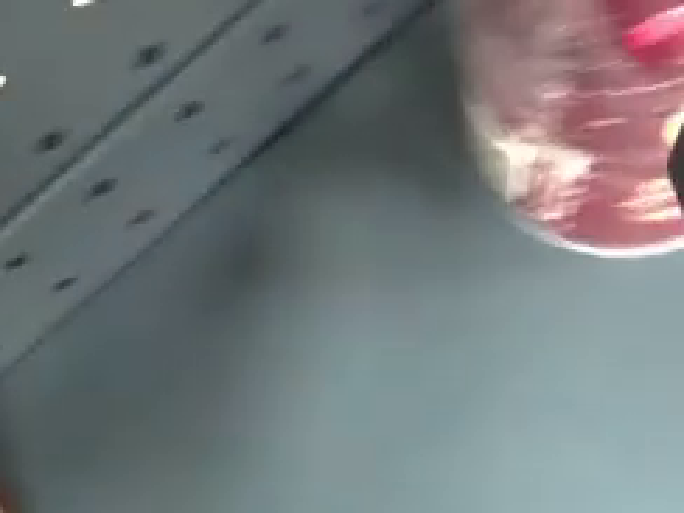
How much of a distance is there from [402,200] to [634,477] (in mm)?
81

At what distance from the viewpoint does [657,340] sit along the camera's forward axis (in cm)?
21.7

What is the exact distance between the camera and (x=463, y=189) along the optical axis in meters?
0.230

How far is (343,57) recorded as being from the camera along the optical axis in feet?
0.760

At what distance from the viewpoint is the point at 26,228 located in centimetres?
19.0

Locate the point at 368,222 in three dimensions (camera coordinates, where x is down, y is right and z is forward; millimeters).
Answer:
(-9, 6, 231)

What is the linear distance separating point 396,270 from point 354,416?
36 millimetres

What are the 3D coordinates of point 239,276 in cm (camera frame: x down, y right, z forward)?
(0.5, -2.6, 23.2)

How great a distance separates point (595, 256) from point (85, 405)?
5.08 inches

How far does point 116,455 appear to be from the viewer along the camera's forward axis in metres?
0.226

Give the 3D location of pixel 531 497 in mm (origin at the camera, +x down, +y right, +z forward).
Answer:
(53, 41, 213)

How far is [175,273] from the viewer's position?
9.22 inches

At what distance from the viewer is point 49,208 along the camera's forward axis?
19.0cm

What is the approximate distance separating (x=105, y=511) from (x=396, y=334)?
8.3cm

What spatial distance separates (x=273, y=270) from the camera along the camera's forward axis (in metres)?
0.231

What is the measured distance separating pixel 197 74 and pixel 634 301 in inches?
4.42

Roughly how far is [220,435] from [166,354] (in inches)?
0.96

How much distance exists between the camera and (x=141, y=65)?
0.577 ft
